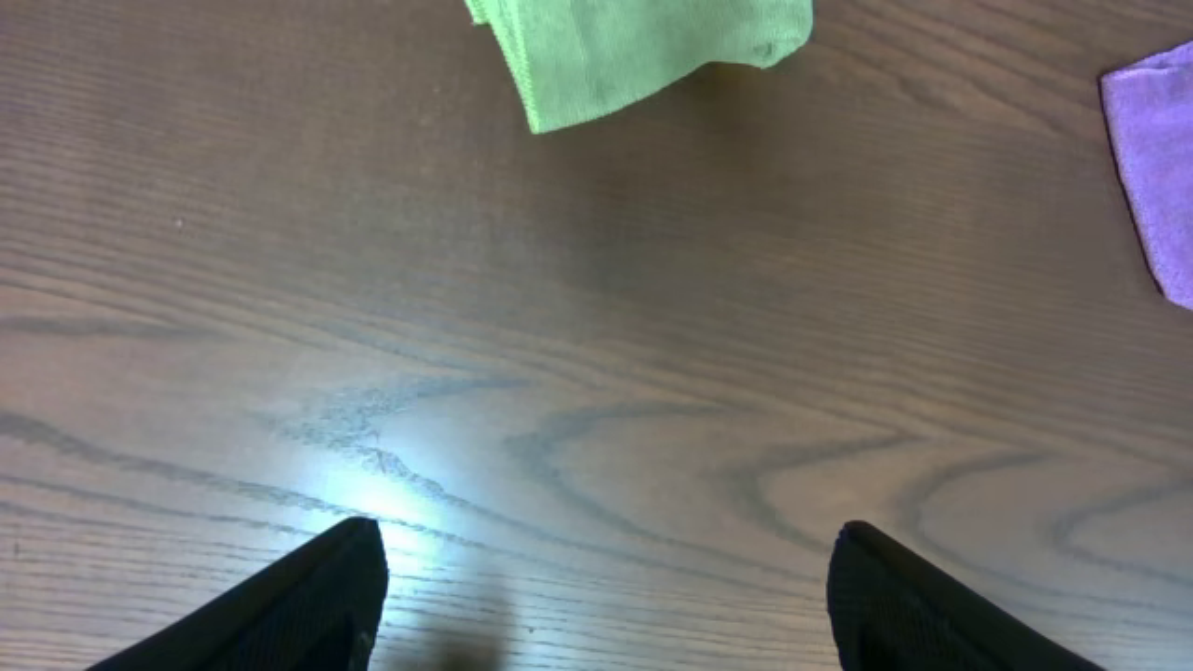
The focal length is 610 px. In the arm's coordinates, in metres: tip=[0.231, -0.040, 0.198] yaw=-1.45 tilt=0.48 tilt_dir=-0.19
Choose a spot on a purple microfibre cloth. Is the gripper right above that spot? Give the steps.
Purple microfibre cloth: pixel (1149, 86)
Where the gripper would land: (533, 404)
Error right in the image ≈ 0.338 m
Error up in the image ≈ 0.176 m
Image right, in the arm's axes = (cos(yaw), sin(yaw)) = (cos(-1.45), sin(-1.45)) = (0.121, -0.993)
Image up, in the arm's axes = (-sin(yaw), cos(yaw)) = (0.993, 0.121)
Move = error right × image right + error up × image up = 0.338 × (0.121, -0.993) + 0.176 × (0.993, 0.121) = (0.216, -0.314) m
Target = tip + move = (0.231, -0.040) + (0.216, -0.314) = (0.447, -0.354) m
Length of the move = √(0.216² + (-0.314)²) = 0.381 m
Lined up (within 0.02 m)? 0.381 ≥ 0.02, so no
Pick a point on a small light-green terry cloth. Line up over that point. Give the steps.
Small light-green terry cloth: pixel (599, 53)
Where the gripper would land: (533, 404)
Error right in the image ≈ 0.030 m
Error up in the image ≈ 0.172 m
Image right, in the arm's axes = (cos(yaw), sin(yaw)) = (cos(-1.45), sin(-1.45)) = (0.121, -0.993)
Image up, in the arm's axes = (-sin(yaw), cos(yaw)) = (0.993, 0.121)
Move = error right × image right + error up × image up = 0.030 × (0.121, -0.993) + 0.172 × (0.993, 0.121) = (0.174, -0.009) m
Target = tip + move = (0.231, -0.040) + (0.174, -0.009) = (0.405, -0.049) m
Length of the move = √(0.174² + (-0.009)²) = 0.174 m
Lined up to begin with (within 0.02 m)? 0.174 ≥ 0.02, so no
